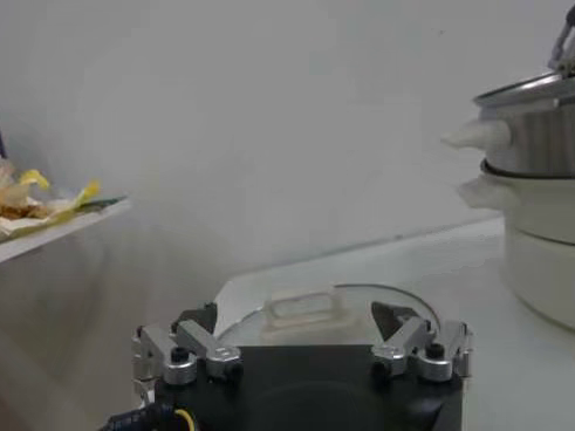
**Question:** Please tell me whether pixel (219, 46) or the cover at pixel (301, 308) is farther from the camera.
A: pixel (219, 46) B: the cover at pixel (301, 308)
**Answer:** A

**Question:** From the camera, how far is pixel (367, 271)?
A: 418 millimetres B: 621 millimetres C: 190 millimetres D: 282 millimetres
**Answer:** B

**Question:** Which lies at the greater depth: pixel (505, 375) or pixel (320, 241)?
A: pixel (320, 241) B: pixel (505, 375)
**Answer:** A

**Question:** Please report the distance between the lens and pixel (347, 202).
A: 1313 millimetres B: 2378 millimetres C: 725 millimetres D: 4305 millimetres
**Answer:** C

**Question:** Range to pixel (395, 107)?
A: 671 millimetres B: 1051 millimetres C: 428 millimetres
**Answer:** A

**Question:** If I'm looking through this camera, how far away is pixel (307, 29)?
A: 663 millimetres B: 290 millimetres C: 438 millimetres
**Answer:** A

